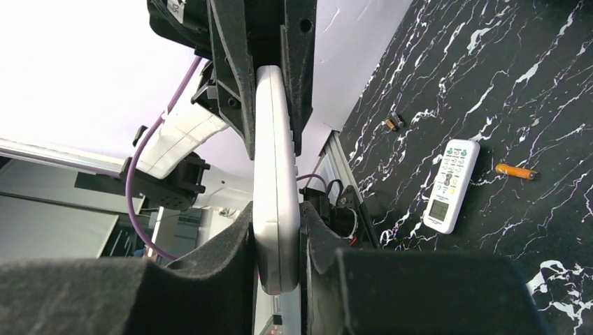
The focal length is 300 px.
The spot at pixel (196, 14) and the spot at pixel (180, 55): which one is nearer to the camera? spot at pixel (196, 14)
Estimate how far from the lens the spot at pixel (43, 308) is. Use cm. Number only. 3.0
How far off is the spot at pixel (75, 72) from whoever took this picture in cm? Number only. 69.2
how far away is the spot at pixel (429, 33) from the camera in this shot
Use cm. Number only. 57.8
